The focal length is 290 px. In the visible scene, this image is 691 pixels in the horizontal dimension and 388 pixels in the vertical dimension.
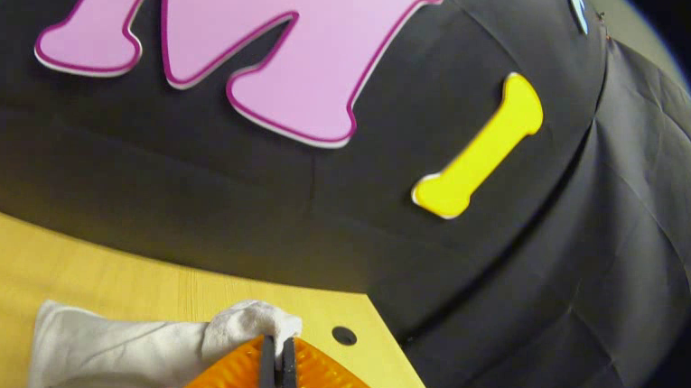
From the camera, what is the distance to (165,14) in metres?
0.174

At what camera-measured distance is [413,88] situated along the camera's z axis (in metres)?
0.330

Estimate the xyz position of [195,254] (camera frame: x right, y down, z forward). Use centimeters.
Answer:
(-23.4, 11.0, 40.2)

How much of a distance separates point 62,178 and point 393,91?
0.429 metres

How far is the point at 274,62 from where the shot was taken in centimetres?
25.0

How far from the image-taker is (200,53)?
21.5 cm

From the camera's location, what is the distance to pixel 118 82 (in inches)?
7.77

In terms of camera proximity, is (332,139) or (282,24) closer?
(282,24)

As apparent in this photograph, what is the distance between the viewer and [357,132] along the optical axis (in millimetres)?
339

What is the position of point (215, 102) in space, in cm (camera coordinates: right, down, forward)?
(-12.5, -10.7, 25.5)

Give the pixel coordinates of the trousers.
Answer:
[108,368]

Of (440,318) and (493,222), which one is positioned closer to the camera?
(493,222)

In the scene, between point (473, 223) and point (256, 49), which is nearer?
point (256, 49)

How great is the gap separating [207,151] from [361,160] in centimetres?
19.1

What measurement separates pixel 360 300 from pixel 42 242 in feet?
2.271

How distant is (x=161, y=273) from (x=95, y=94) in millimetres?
349

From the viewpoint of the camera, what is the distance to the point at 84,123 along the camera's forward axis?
0.670 ft

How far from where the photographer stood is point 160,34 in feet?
0.610
